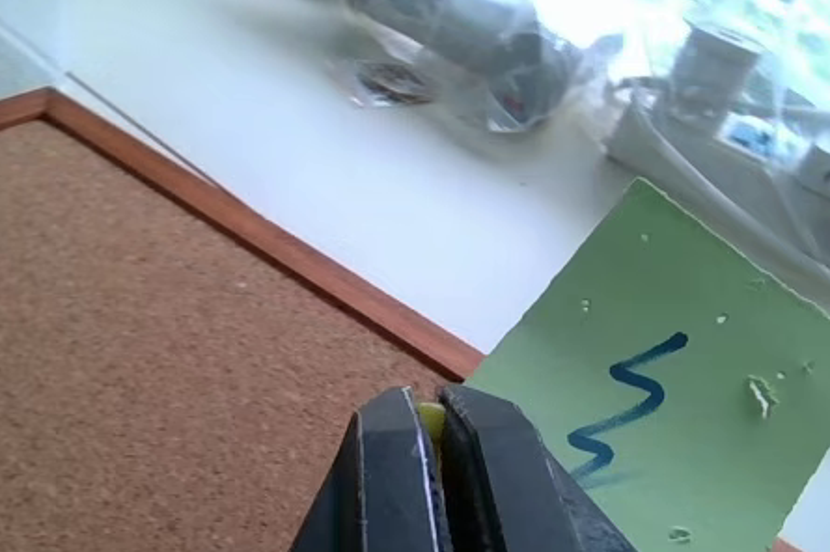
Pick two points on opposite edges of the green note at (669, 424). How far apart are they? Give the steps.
True span: about 5.2 cm
Edge pixels: (528, 314), (785, 515)
Span in pixels = sqrt((785 - 528)^2 + (515 - 314)^2) = 326 px
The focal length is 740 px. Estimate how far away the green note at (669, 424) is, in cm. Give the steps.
Distance from the camera = focal length * true span / span in pixels = 740 * 5.2 / 326 = 11.8 cm
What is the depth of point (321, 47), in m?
0.438
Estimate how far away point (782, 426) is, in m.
0.120
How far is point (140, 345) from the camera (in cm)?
24.4
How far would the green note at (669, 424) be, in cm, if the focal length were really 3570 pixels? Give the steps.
Distance from the camera = focal length * true span / span in pixels = 3570 * 5.2 / 326 = 56.9 cm
